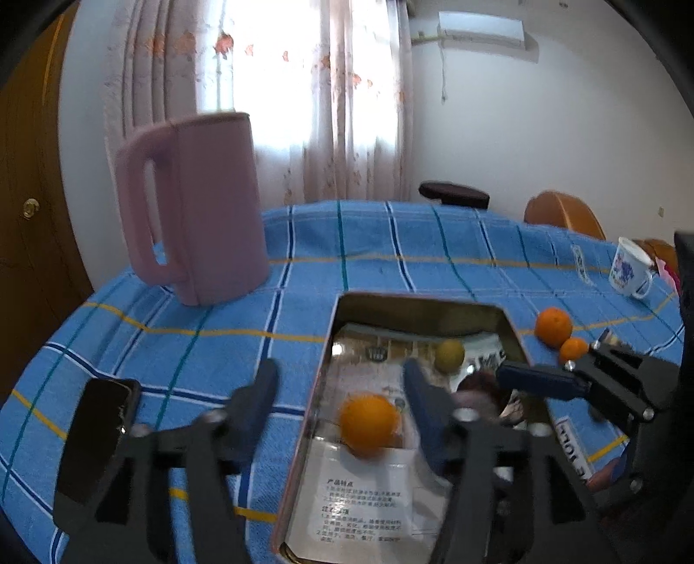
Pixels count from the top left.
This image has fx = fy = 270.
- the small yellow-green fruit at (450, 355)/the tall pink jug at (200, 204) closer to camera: The small yellow-green fruit
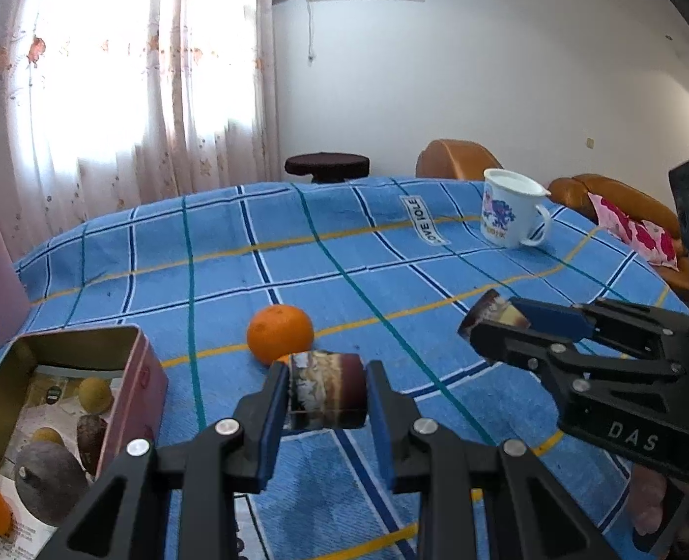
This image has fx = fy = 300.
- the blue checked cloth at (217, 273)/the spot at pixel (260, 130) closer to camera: The blue checked cloth at (217, 273)
